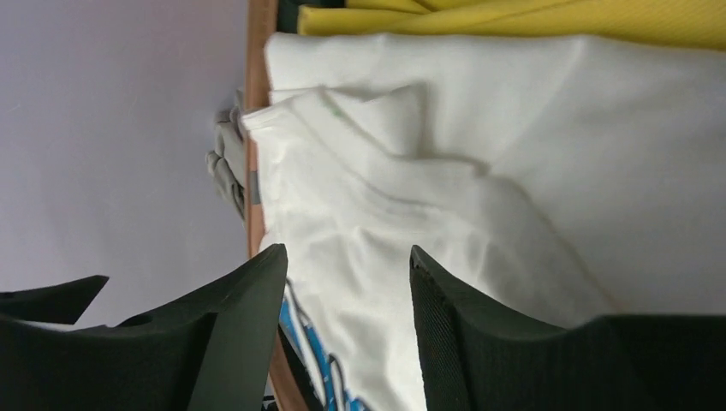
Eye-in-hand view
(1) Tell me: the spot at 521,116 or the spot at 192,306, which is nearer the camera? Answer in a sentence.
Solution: Looking at the spot at 521,116 and the spot at 192,306, the camera sits closer to the spot at 192,306.
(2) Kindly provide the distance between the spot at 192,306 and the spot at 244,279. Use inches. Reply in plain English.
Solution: Straight-line distance, the spot at 192,306 to the spot at 244,279: 0.8 inches.
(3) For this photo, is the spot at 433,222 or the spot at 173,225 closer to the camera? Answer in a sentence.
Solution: Depth-wise, of the spot at 433,222 and the spot at 173,225, the nearer is the spot at 433,222.
